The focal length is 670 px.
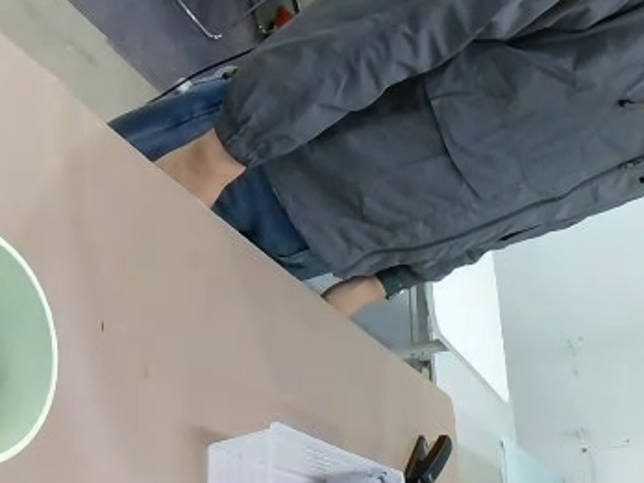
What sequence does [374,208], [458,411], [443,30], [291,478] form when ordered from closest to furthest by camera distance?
1. [443,30]
2. [291,478]
3. [374,208]
4. [458,411]

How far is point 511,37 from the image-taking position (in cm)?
65.2

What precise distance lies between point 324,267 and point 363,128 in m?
0.21

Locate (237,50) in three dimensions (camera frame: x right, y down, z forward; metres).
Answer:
(-0.333, -0.727, 2.492)

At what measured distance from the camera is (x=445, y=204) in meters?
0.76

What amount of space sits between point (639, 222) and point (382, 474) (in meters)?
2.58

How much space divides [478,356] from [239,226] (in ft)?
2.90

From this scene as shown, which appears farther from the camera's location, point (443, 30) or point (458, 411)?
point (458, 411)

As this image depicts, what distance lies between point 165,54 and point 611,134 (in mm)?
1691

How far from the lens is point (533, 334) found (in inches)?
142.36

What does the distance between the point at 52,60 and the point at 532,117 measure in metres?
1.34

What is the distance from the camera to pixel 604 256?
120.29 inches

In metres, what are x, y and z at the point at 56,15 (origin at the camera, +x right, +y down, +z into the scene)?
(-0.714, -0.604, 1.628)

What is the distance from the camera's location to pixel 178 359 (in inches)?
22.50

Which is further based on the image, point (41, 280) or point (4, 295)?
point (41, 280)

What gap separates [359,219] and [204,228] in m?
0.21

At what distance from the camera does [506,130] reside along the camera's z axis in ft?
2.25

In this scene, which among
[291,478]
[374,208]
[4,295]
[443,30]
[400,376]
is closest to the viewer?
[4,295]

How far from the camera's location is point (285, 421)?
694 mm

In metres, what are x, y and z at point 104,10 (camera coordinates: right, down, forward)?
(-0.647, -0.679, 1.827)

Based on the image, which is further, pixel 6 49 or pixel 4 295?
pixel 6 49

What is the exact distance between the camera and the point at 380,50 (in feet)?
2.02

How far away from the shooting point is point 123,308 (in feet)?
1.73
